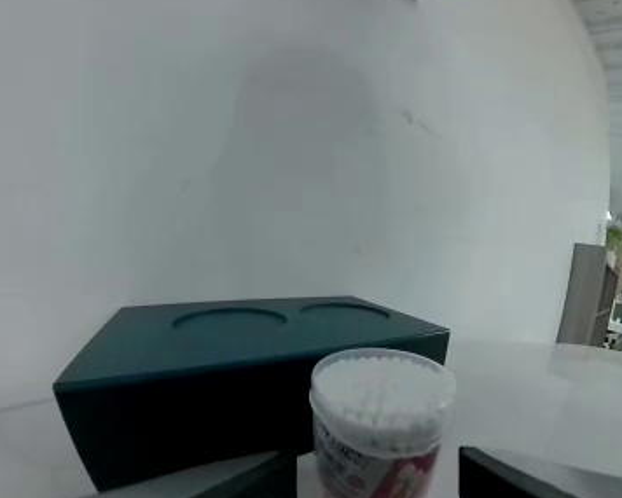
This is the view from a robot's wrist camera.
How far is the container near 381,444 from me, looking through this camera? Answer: Somewhere near 5.9 cm.
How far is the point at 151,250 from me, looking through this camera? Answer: Somewhere near 23.1 cm.
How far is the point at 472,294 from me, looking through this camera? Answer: Somewhere near 42.1 cm.
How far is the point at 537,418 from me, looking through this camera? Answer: Somewhere near 13.9 cm.
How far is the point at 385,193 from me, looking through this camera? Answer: Somewhere near 33.0 cm.
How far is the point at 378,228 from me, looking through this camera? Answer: Somewhere near 32.7 cm.
